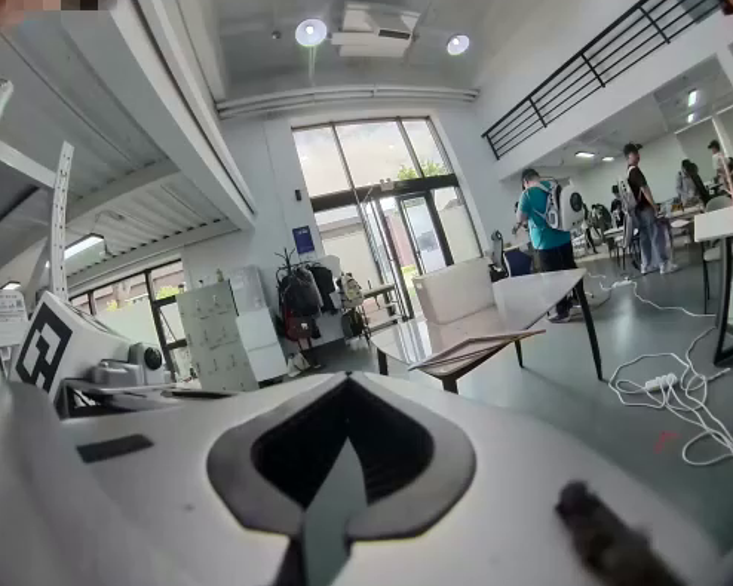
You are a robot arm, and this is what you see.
<question>camera to the container near (477, 290) distance pls
Answer in cm. Leave out the unit.</question>
<answer>103</answer>
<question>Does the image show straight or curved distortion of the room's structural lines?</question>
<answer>Curved, wide-angle distortion</answer>
<question>camera-to-surface at (396, 147) minus camera-to-surface at (377, 226)? Answer in cm. Leave out the unit.</question>
<answer>66</answer>
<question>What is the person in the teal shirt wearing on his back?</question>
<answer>A white backpack-like item</answer>
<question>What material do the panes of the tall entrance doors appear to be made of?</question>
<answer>Glass</answer>
